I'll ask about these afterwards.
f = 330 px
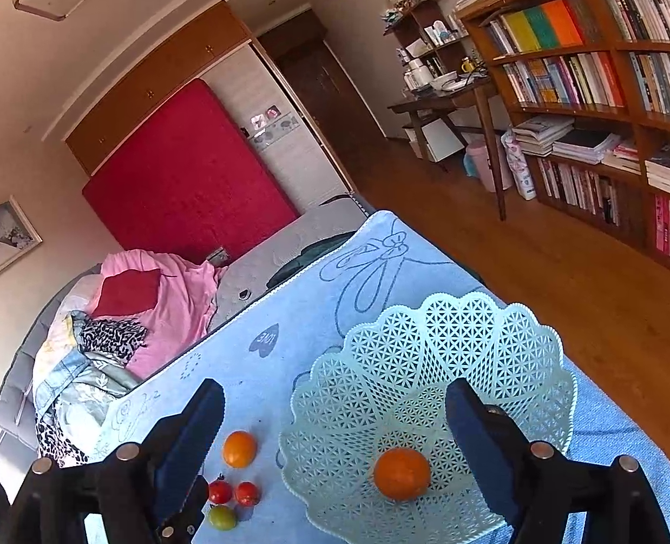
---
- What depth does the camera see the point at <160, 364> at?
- Along the camera's viewing axis, the point at <160, 364> is 126.3 cm out.
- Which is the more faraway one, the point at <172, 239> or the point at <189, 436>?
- When the point at <172, 239> and the point at <189, 436> are compared by camera distance, the farther is the point at <172, 239>.
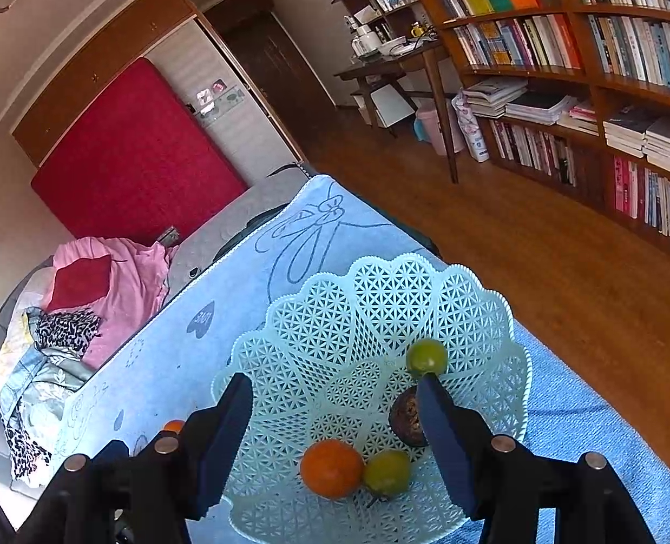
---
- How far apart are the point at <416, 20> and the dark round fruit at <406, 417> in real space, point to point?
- The distance from the point at <416, 20> to the dark round fruit at <406, 417> is 231.3 cm.
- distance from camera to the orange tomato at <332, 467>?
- The orange tomato at <332, 467> appears at a camera distance of 16.7 cm.
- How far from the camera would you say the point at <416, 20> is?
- The depth of the point at <416, 20> is 165.1 cm.
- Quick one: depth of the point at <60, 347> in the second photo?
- The photo places the point at <60, 347> in the second photo at a depth of 101.1 cm.
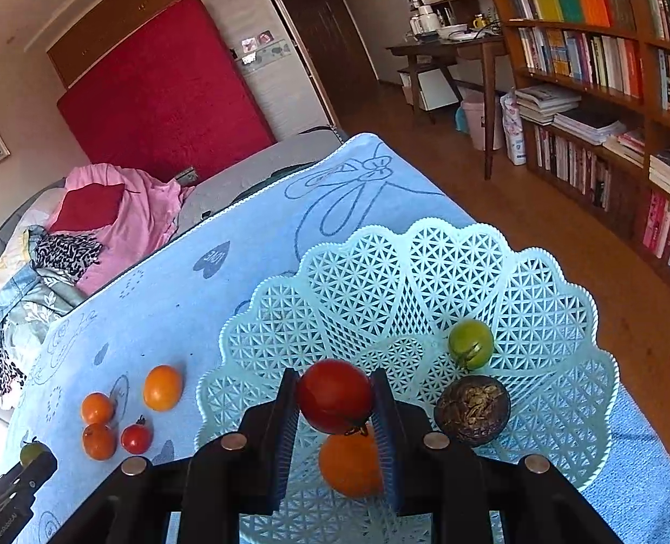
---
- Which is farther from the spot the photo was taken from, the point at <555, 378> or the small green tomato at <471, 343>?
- Seen from the camera, of the point at <555, 378> and the small green tomato at <471, 343> the further one is the small green tomato at <471, 343>.
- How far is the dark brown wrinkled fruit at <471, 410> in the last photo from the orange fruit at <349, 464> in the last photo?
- The vector from the dark brown wrinkled fruit at <471, 410> in the last photo to the orange fruit at <349, 464> in the last photo has a length of 6.5 cm.
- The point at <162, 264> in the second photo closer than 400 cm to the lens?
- yes
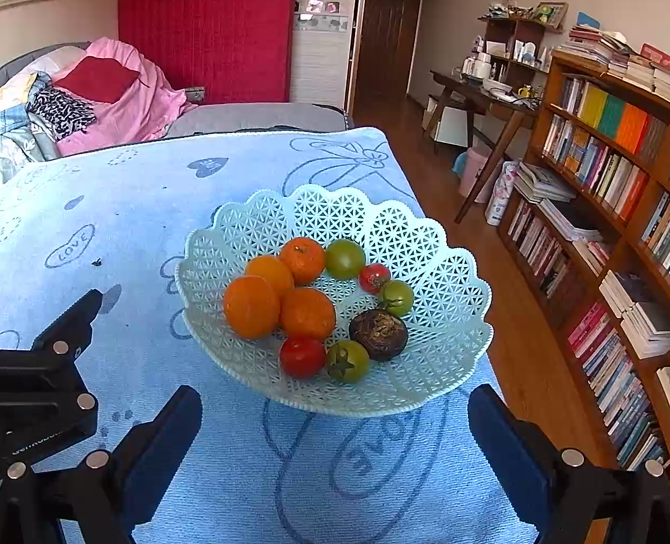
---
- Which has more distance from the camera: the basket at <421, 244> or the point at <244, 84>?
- Comparing the point at <244, 84> with the basket at <421, 244>, the object at greater depth is the point at <244, 84>.
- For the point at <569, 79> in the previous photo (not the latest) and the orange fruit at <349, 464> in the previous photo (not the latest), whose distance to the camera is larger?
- Seen from the camera, of the point at <569, 79> in the previous photo (not the latest) and the orange fruit at <349, 464> in the previous photo (not the latest) the further one is the point at <569, 79> in the previous photo (not the latest).
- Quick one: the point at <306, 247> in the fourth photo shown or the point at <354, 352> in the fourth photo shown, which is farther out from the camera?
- Of the point at <354, 352> in the fourth photo shown and the point at <306, 247> in the fourth photo shown, the camera is farther from the point at <306, 247> in the fourth photo shown.
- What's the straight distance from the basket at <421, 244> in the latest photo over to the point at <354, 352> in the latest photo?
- distance from the basket at <421, 244> in the latest photo to the point at <354, 352> in the latest photo is roughly 13.0 cm
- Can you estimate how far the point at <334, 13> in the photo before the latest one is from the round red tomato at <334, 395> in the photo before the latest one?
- The real-world distance between the round red tomato at <334, 395> in the photo before the latest one and the point at <334, 13> in the photo before the latest one is approximately 576.9 cm.
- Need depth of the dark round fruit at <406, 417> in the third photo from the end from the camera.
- The dark round fruit at <406, 417> in the third photo from the end is at a depth of 18.3 cm.
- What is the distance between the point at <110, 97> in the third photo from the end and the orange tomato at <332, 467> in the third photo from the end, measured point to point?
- Straight-line distance, the point at <110, 97> in the third photo from the end to the orange tomato at <332, 467> in the third photo from the end: 342.2 cm.
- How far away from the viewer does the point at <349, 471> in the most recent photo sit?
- The estimated depth of the point at <349, 471> in the most recent photo from the camera is 16.6 cm.
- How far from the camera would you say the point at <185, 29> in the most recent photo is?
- The range from the camera to the point at <185, 29> in the most recent photo is 219.9 cm.
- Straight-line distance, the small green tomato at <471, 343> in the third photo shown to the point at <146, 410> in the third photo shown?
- The 3D distance between the small green tomato at <471, 343> in the third photo shown and the point at <146, 410> in the third photo shown comes to 29.4 cm.
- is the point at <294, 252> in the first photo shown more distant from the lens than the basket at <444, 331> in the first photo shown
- yes
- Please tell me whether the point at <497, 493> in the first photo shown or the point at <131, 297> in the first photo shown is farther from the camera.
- Depth comparison of the point at <497, 493> in the first photo shown and the point at <131, 297> in the first photo shown: the farther is the point at <131, 297> in the first photo shown.
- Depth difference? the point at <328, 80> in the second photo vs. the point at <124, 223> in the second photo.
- From the viewpoint, the point at <328, 80> in the second photo is farther than the point at <124, 223> in the second photo by approximately 161.0 cm.
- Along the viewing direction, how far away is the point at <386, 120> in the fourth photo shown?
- The range from the camera to the point at <386, 120> in the fourth photo shown is 339.0 cm.
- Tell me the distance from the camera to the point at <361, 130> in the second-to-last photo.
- The distance from the camera to the point at <361, 130> in the second-to-last photo comes out to 299.8 cm.
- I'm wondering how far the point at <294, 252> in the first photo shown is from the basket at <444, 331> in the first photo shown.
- A string stretched from the basket at <444, 331> in the first photo shown to the point at <294, 252> in the first photo shown would measure 159.8 cm.
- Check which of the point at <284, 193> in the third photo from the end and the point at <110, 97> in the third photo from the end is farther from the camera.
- Seen from the camera, of the point at <284, 193> in the third photo from the end and the point at <110, 97> in the third photo from the end the further one is the point at <110, 97> in the third photo from the end.
